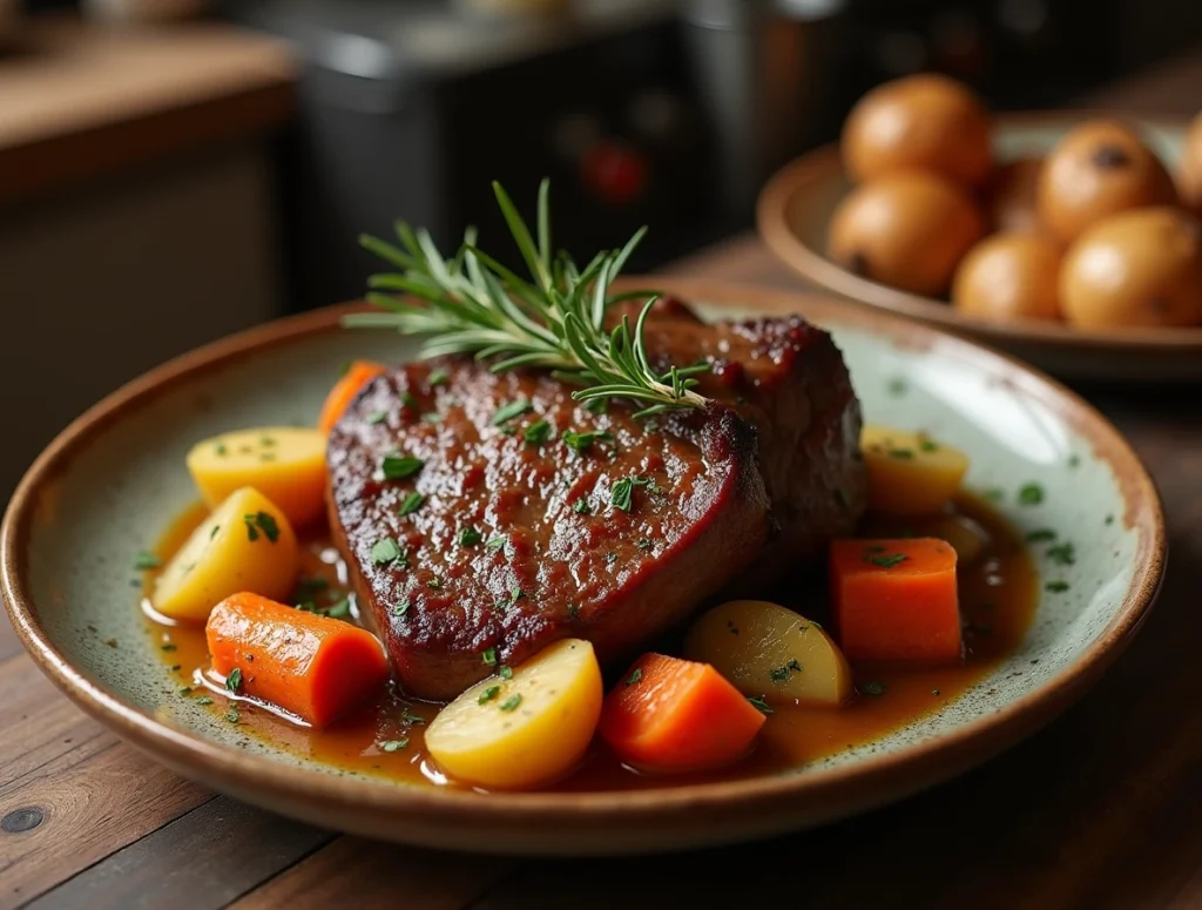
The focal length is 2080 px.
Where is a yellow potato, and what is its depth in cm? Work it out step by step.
Position in the image: (521, 720)
Edge pixels: (443, 768), (600, 674)
Span in pixels = √((600 − 443)² + (768 − 674)²) = 183 px
True span ≈ 3.7 cm
Distance from the camera = focal length × true span ÷ span in pixels = 2080 × 3.7 ÷ 183 = 42.1 cm
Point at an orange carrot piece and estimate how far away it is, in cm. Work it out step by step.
Position in the image: (294, 656)
Edge pixels: (207, 625), (380, 686)
Span in pixels = √((380 − 207)² + (686 − 625)²) = 183 px
True span ≈ 4.0 cm
Distance from the camera = focal length × true span ÷ span in pixels = 2080 × 4.0 ÷ 183 = 45.5 cm
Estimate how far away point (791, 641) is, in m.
0.456
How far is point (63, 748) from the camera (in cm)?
45.2
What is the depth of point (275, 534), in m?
0.493
